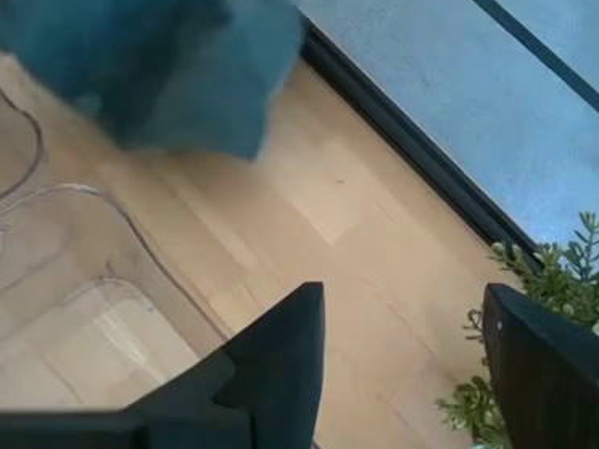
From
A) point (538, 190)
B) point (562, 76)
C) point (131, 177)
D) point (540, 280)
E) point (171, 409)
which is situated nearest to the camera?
point (171, 409)

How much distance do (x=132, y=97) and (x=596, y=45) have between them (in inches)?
75.01

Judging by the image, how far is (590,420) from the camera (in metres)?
0.066

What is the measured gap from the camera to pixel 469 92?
159.4 cm

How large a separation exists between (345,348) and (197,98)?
19.5 cm

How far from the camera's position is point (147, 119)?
1.190 ft

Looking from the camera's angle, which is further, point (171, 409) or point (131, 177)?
point (131, 177)

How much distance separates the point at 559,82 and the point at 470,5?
402 millimetres

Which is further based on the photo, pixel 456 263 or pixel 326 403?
pixel 456 263

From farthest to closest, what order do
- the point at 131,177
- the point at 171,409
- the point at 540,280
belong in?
the point at 131,177 > the point at 540,280 > the point at 171,409

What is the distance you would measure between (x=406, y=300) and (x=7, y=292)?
26.5 centimetres

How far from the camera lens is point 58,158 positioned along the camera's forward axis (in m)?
0.394

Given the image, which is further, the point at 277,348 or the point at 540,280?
the point at 540,280

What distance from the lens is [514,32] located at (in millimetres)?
1736

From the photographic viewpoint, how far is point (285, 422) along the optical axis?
0.250 ft

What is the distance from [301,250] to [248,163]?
0.264 ft

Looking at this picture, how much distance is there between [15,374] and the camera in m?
0.333

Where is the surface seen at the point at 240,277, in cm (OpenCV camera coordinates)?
(-4.0, 3.7, 37.5)

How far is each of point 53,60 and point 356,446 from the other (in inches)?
12.32

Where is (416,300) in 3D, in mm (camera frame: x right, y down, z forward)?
(87, 56, 384)

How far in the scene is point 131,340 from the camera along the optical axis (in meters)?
0.349

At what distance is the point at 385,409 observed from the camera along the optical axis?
35.1cm

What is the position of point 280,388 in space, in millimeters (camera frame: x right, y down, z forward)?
(-2, 23, 73)
